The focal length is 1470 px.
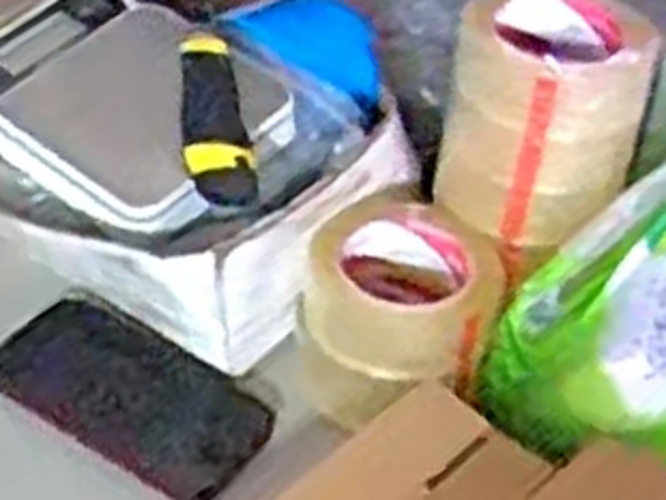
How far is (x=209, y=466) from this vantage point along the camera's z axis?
86.0 cm

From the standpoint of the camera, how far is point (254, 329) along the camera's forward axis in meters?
0.865

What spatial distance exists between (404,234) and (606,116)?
0.140m

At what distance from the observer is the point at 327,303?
0.865 m

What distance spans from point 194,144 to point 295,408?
16.8 cm

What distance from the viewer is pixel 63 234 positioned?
2.915 ft

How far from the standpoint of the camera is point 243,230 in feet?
2.789

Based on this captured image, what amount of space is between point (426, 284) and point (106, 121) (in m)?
0.222

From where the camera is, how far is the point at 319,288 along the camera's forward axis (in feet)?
2.825

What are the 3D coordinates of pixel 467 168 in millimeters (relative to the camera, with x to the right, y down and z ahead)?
(81, -50, 891)

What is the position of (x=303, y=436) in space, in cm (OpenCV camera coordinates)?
(-1.7, 10.9, 87.1)

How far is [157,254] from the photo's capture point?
2.782 ft

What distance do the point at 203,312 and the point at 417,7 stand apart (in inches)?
15.24

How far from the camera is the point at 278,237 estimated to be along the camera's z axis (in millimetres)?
852

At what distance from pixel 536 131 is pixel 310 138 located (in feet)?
0.482

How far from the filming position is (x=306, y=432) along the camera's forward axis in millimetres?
871

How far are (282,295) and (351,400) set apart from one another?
0.244ft

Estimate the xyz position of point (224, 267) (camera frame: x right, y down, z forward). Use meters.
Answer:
(-0.062, 0.010, 0.843)
